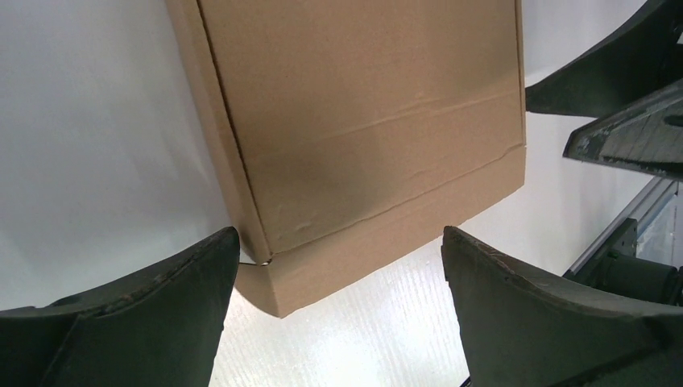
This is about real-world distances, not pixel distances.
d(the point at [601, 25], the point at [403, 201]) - 33.7 centimetres
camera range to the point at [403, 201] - 18.1 centimetres
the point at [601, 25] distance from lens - 35.0 centimetres
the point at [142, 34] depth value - 13.2 centimetres
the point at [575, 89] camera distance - 22.8 centimetres
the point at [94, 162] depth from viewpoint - 12.9 centimetres
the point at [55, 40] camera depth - 11.8 centimetres
